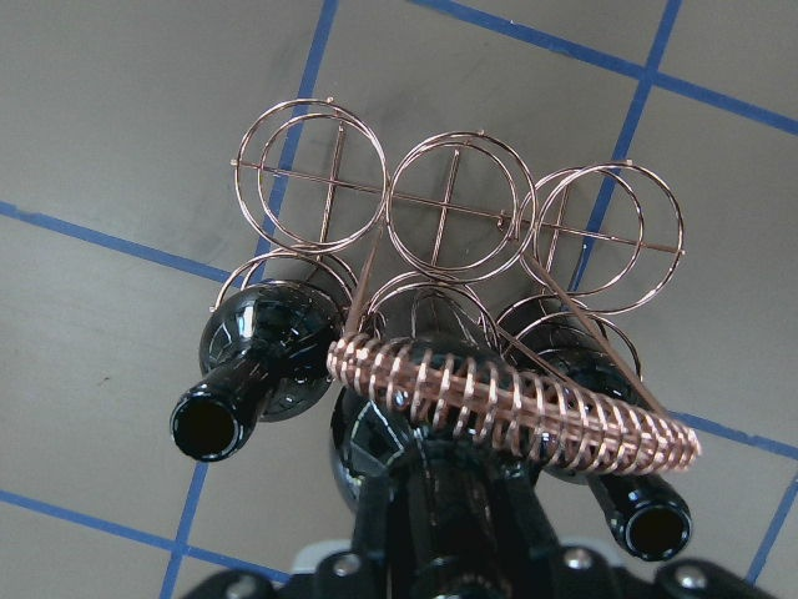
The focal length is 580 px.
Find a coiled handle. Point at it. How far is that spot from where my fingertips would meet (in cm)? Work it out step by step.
Where the fingertips would meet: at (445, 512), depth ≈ 16.0 cm
Coiled handle: at (511, 399), depth ≈ 13.6 cm
Ahead = object depth - fingertip depth = 13.6 - 16.0 = -2.4 cm
Right of the fingertips ≈ 1.4 cm
Down from the fingertips ≈ -3.5 cm
Total distance = √(ahead² + right² + down²) = √((-2.4)² + 1.4² + (-3.5)²) = 4.5 cm
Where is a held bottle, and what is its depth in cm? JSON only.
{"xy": [412, 462], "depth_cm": 14.9}
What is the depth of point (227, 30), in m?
0.418
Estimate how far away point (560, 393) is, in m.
0.140
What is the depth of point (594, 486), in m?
0.245
